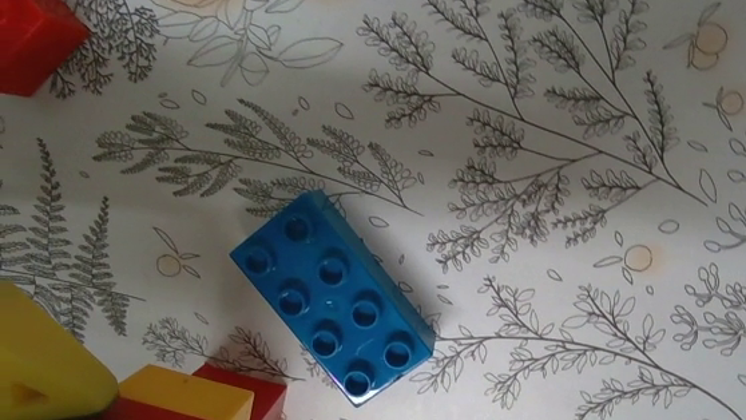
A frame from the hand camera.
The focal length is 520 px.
Input: How far is it from the red brick at (x=34, y=28) over to the blue oblong brick at (x=336, y=296)? Tell me briefly.
Output: 4.5 inches or so.
Input: What's the grasp width for the blue oblong brick at (x=336, y=296)? Tell me briefly.
Output: I'd say 1.3 inches.
Input: Work out how far the blue oblong brick at (x=336, y=296) is from the camera's viewpoint. Tell me briefly.
Output: Close to 6.3 inches.
Input: Depth reading at the red brick at (x=34, y=28)? Tell me briefly.
Output: The depth is 5.8 inches.
Input: What's the biggest dimension of the blue oblong brick at (x=336, y=296)? Tell me briefly.
Output: It comes to about 2.5 inches.
